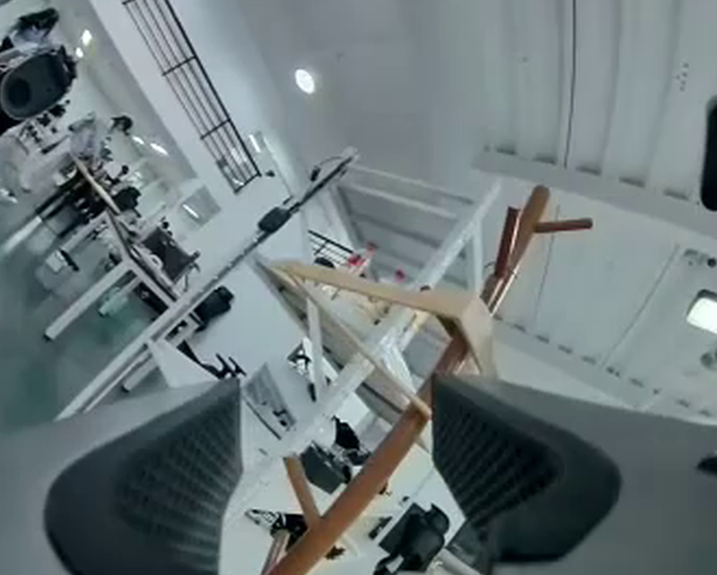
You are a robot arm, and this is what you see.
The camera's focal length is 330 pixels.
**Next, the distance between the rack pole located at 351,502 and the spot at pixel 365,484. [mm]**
24 millimeters.

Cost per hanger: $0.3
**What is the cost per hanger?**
$0.3 per hanger

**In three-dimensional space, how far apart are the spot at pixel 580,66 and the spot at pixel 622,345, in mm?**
2243 millimeters.

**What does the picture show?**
A tilted view past two dark gripper fingers of a wooden hanger on a brown rack, in a white room with desks and equipment.

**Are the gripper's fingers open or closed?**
The fingers are open, with a gap between them.

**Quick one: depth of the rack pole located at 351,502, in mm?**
346 millimeters.

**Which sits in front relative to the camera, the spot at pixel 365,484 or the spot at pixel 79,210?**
The spot at pixel 365,484.

